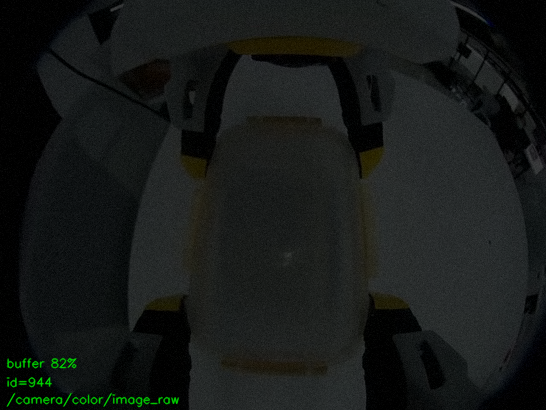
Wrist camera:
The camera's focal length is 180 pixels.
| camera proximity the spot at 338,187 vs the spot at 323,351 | the spot at 323,351 |
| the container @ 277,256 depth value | 0.126 m |
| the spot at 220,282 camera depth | 0.119 m |
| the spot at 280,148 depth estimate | 0.153 m |
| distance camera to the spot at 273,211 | 0.139 m |
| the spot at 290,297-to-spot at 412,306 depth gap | 0.026 m |
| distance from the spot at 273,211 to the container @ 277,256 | 0.035 m |
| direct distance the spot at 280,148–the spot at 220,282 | 0.121 m |
